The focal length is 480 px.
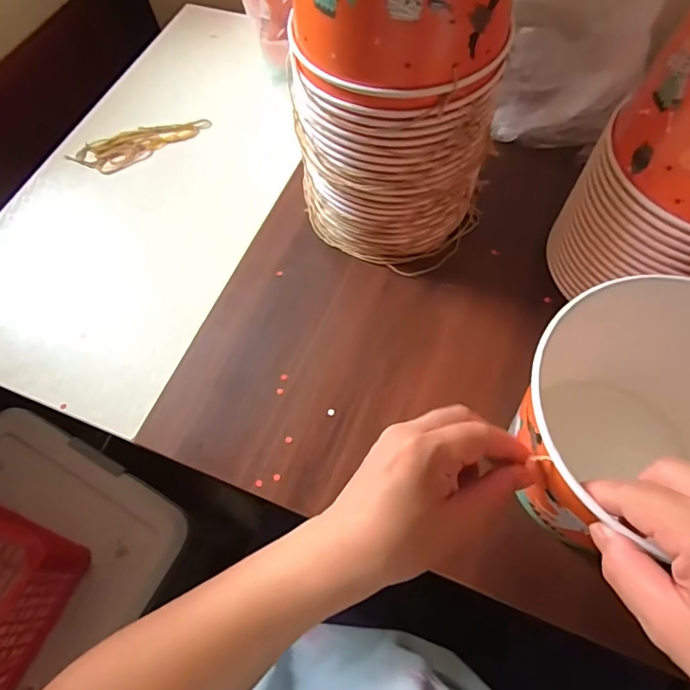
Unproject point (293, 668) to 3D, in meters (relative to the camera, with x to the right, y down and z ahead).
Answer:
(-0.046, 0.291, 0.428)

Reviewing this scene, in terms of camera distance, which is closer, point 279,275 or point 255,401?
point 255,401

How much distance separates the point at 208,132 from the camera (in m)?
0.580

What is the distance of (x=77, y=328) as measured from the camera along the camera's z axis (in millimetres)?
452

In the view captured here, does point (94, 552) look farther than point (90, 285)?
Yes

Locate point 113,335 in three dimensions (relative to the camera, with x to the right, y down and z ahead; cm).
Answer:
(-22.1, -0.9, 45.5)

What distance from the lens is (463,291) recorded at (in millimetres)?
446

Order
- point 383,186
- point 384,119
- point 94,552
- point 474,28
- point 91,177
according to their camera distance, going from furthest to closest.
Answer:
point 94,552, point 91,177, point 383,186, point 384,119, point 474,28

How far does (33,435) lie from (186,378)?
663 mm

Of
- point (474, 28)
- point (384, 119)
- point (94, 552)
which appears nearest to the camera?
point (474, 28)

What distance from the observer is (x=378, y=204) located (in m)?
0.407

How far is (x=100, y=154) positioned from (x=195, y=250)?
161 millimetres

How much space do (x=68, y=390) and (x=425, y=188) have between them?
0.358 m

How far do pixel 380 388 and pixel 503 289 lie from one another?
0.152 metres

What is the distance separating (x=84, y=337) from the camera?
0.437 meters

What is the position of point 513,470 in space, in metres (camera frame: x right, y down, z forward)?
(0.094, 0.070, 0.267)

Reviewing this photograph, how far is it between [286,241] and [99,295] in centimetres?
20.4

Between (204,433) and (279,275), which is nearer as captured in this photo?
(204,433)

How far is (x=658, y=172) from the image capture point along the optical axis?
0.998 feet

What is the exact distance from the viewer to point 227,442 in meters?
0.393

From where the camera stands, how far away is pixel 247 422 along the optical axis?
40.1cm

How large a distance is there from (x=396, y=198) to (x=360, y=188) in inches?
1.24

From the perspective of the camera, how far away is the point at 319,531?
10.34 inches
